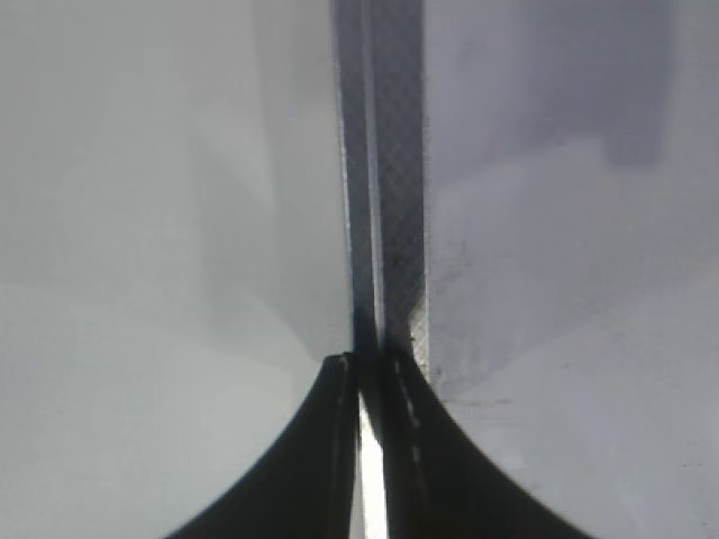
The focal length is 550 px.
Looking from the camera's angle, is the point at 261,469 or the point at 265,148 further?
the point at 265,148

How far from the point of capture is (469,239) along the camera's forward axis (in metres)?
0.12

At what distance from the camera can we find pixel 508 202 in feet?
0.39

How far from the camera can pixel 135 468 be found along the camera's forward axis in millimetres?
163

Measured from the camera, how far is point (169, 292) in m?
0.15

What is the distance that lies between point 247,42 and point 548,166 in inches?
2.95

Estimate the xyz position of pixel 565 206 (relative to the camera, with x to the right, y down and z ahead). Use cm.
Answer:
(4.5, -1.0, 12.1)

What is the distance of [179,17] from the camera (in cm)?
13.0

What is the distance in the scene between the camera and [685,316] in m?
0.13

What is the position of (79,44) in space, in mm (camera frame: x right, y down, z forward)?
(-65, -48, 130)

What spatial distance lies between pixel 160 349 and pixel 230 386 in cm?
2.2

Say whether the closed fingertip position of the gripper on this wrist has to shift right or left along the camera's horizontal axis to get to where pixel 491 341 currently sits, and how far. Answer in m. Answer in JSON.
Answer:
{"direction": "right", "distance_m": 0.028}

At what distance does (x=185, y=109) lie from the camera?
135mm

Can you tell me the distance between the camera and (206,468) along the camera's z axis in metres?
0.17

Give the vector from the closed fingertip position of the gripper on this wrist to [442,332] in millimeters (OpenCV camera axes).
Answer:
(17, -16, 9)

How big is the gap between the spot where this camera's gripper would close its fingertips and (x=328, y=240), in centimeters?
4.5

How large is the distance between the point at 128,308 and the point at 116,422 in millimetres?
36

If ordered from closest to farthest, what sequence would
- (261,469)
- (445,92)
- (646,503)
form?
(261,469), (445,92), (646,503)

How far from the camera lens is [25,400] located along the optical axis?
15.8cm

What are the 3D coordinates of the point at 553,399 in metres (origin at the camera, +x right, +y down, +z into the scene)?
(0.048, 0.037, 0.137)

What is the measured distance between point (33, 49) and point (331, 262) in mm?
86

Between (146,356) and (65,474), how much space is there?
4.7 cm

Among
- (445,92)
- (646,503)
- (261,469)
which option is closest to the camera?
(261,469)

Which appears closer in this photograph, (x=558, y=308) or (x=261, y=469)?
(x=261, y=469)

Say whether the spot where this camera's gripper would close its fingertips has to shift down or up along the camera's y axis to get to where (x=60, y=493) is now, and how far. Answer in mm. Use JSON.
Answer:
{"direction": "down", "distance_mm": 37}

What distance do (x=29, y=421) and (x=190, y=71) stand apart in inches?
4.30

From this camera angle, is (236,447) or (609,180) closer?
(609,180)
